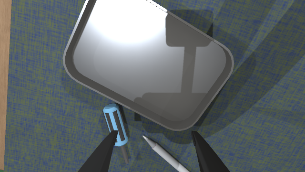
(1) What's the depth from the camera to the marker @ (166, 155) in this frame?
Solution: Around 33.0 cm
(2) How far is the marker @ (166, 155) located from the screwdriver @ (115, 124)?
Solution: Around 9.9 cm
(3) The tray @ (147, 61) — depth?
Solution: Around 28.6 cm
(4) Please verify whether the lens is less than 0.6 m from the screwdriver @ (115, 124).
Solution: Yes
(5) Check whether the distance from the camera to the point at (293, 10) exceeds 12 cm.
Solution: Yes
